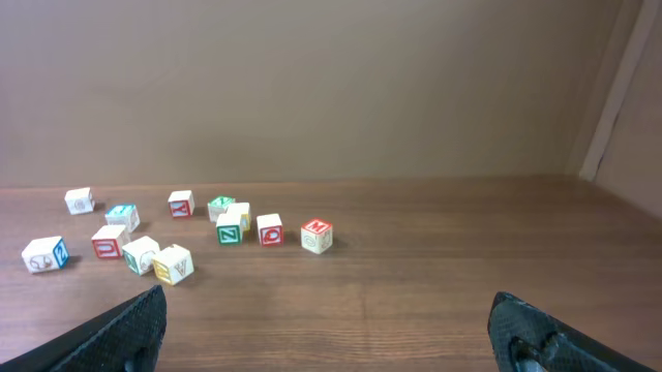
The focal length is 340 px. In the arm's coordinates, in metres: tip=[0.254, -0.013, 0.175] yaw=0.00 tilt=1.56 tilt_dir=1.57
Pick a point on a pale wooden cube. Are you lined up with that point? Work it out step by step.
Pale wooden cube: at (44, 254)
Spot straight below the gripper: below the image
Gap right in the image ≈ -0.328 m
Gap up in the image ≈ 0.243 m
Image right, in the arm's axes = (cos(yaw), sin(yaw)) = (cos(0.00), sin(0.00)) = (1.000, 0.000)
Image up, in the arm's axes = (-sin(yaw), cos(yaw)) = (0.000, 1.000)
Move = gap right · image right + gap up · image up = -0.328 · (1.000, 0.000) + 0.243 · (0.000, 1.000) = (-0.328, 0.243) m
New position = tip + move = (0.254, -0.013) + (-0.328, 0.243) = (-0.074, 0.230) m
Distance to move = √((-0.328)² + 0.243²) = 0.408 m
Lined up (within 0.02 m)? 0.408 ≥ 0.02, so no
